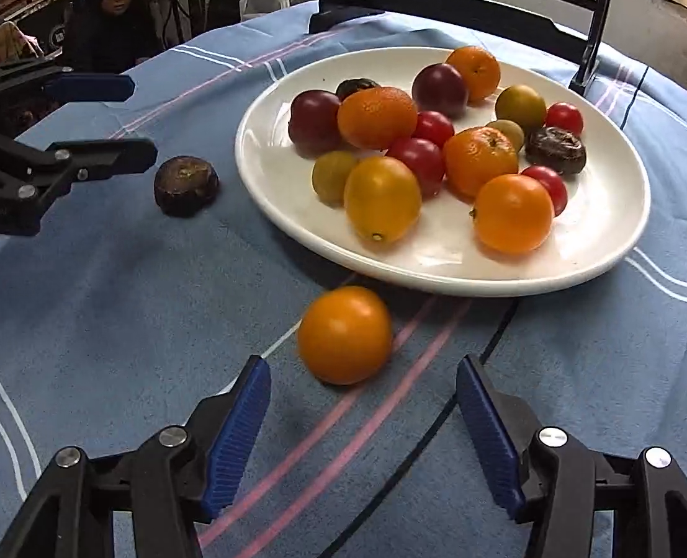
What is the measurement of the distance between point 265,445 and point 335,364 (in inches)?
1.65

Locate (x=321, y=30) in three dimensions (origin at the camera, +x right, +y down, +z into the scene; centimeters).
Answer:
(-3.4, -33.2, 43.4)

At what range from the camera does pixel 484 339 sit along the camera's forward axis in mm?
156

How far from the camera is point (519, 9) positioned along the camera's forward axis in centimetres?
31.4

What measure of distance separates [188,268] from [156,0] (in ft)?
8.427

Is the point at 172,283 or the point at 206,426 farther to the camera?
the point at 172,283

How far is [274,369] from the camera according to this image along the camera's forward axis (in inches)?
6.04

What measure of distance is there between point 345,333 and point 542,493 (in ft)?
0.280

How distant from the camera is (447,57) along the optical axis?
0.916 ft

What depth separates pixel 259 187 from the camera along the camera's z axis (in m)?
0.173

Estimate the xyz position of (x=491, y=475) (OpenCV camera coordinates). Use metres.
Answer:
(0.035, 0.048, 0.079)

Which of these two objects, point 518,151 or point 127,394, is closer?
point 127,394

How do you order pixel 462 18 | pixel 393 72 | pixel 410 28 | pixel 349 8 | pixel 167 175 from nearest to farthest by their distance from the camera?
pixel 167 175 → pixel 393 72 → pixel 462 18 → pixel 410 28 → pixel 349 8

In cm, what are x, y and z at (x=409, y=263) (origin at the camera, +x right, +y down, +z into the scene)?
(3.0, -0.7, 17.3)

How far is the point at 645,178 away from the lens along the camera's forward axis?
167mm

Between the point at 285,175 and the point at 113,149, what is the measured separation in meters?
0.101

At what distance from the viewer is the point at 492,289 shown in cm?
13.1

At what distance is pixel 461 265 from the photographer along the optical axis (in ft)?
0.566

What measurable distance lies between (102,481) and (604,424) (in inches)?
6.83

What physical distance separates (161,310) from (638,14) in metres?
1.151

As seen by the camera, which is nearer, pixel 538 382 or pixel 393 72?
pixel 538 382

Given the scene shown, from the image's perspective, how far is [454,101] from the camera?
23.5cm

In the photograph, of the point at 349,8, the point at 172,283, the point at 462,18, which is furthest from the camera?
the point at 349,8
